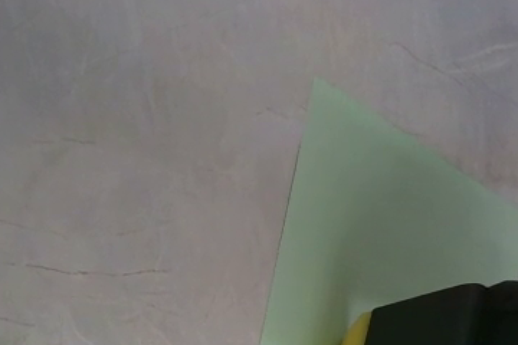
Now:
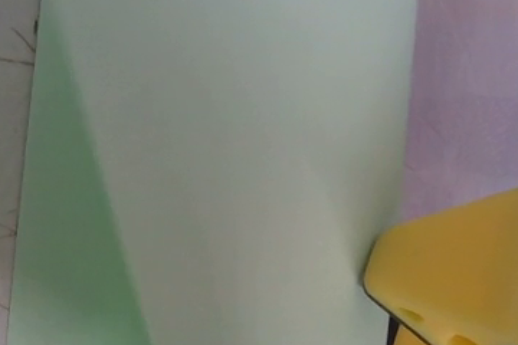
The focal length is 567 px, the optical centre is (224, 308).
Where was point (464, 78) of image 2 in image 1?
hidden
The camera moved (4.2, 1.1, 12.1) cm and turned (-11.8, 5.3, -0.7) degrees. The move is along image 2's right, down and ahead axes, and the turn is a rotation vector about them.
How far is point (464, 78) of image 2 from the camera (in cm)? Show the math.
In image 1: hidden, so can't triangulate
Estimated depth ≈ 20.3 cm
